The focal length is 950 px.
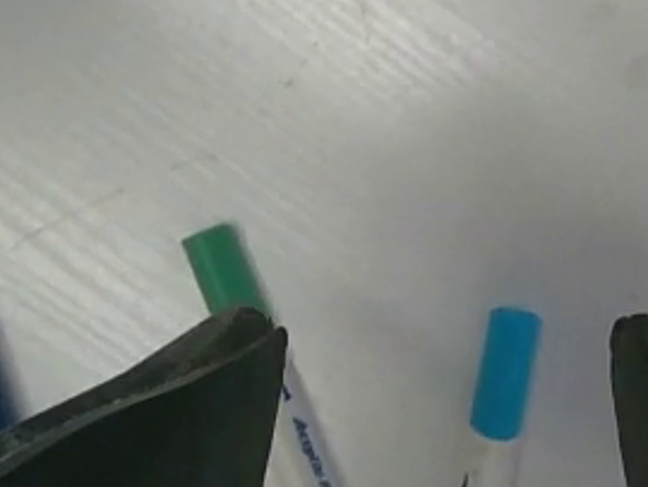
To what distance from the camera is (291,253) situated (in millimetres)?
235

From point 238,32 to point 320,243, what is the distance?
0.179 ft

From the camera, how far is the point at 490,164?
0.226 m

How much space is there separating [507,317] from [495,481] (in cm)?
4.2

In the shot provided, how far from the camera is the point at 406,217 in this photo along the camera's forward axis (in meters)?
0.230

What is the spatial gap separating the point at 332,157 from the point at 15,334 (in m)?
0.090

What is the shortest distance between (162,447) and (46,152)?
15.9cm

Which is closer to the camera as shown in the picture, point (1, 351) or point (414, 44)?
point (414, 44)

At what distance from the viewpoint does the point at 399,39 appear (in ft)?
0.739

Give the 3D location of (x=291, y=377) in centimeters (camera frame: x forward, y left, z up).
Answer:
(23.5, 0.7, -3.3)

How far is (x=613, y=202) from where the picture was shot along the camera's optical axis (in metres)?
0.223

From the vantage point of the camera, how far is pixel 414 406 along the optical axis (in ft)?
0.771

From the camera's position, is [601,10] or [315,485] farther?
[315,485]

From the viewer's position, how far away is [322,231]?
0.233m

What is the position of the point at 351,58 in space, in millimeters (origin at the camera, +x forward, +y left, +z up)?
(227, -7, 45)

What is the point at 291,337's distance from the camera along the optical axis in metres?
0.237

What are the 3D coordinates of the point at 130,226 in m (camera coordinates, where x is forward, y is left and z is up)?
(0.239, 0.046, 0.004)

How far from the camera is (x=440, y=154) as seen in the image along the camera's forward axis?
0.745 feet

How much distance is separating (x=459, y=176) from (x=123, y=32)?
8.8 centimetres
